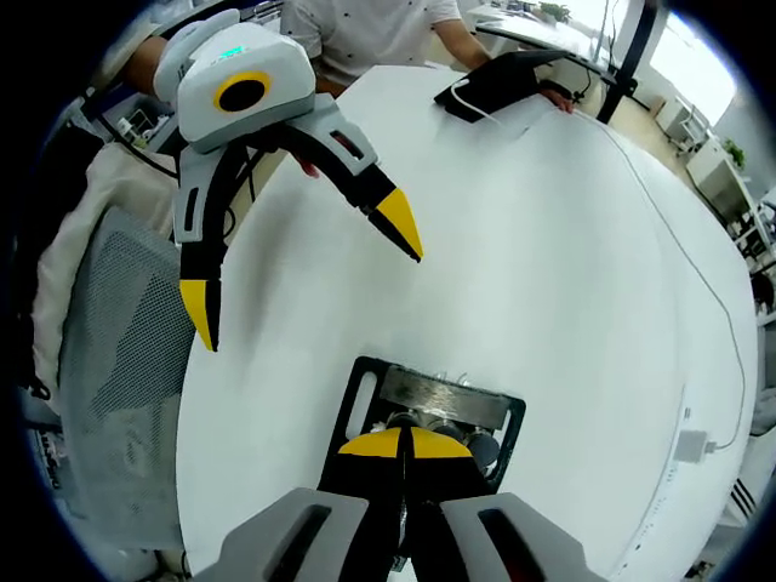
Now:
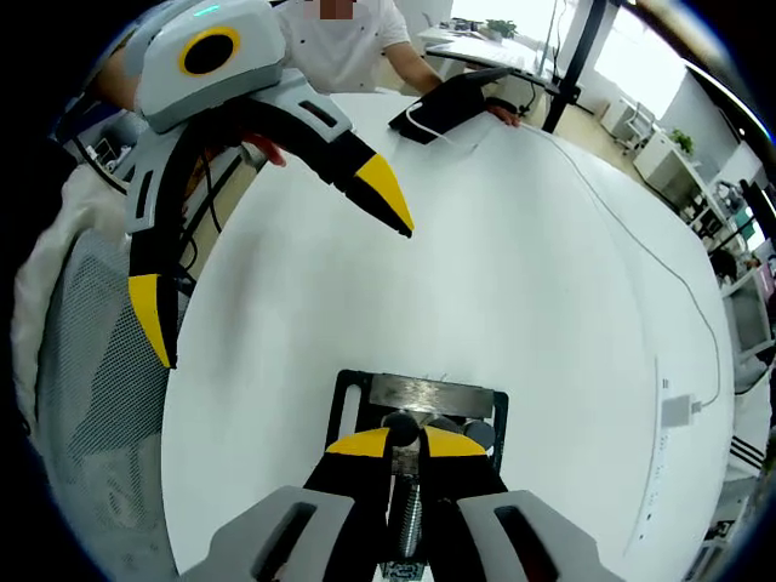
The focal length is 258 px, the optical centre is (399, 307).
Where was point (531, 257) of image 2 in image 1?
[574, 258]
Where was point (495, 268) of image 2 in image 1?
[533, 266]
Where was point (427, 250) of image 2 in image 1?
[461, 239]
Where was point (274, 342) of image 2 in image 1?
[296, 321]
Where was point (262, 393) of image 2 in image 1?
[280, 370]
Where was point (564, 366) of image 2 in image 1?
[589, 382]
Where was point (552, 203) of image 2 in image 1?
[602, 200]
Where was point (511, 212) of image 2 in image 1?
[557, 206]
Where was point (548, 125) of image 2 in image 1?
[603, 115]
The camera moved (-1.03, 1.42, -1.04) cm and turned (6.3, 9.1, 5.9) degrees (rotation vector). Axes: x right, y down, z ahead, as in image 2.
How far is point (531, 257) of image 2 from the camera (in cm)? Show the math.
In image 1: (574, 258)
Lens distortion: too large to triangulate
Depth by eye ≈ 24.4 cm
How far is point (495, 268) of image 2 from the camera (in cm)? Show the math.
In image 1: (533, 266)
Lens distortion: too large to triangulate
Depth by eye ≈ 23.5 cm
